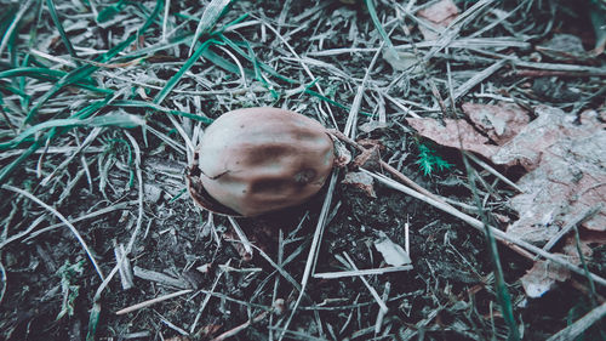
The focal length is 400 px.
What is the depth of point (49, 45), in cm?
8.4
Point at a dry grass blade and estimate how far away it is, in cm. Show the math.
Pixel: (152, 302)
Edges: (115, 313), (193, 290)
Span in the image = √((193 − 115)² + (313 − 290)²) = 81 px
Actual span ≈ 1.3 cm
Depth = focal length × actual span ÷ span in the image = 400 × 1.3 ÷ 81 = 6.4 cm
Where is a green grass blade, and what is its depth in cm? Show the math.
Pixel: (160, 109)
Edges: (113, 102), (212, 120)
Span in the image = √((212 − 113)² + (120 − 102)²) = 101 px
Actual span ≈ 1.9 cm
Depth = focal length × actual span ÷ span in the image = 400 × 1.9 ÷ 101 = 7.5 cm
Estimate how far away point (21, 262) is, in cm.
6.6
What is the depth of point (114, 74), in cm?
7.8
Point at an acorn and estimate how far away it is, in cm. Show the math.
Pixel: (259, 162)
Edges: (187, 178), (332, 143)
Span in the image = √((332 − 187)² + (178 − 143)²) = 149 px
Actual span ≈ 2.2 cm
Depth = focal length × actual span ÷ span in the image = 400 × 2.2 ÷ 149 = 5.9 cm
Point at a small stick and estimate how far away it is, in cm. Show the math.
Pixel: (386, 166)
Edges: (329, 130), (444, 203)
Span in the image = √((444 − 329)² + (203 − 130)²) = 136 px
Actual span ≈ 2.4 cm
Depth = focal length × actual span ÷ span in the image = 400 × 2.4 ÷ 136 = 7.1 cm
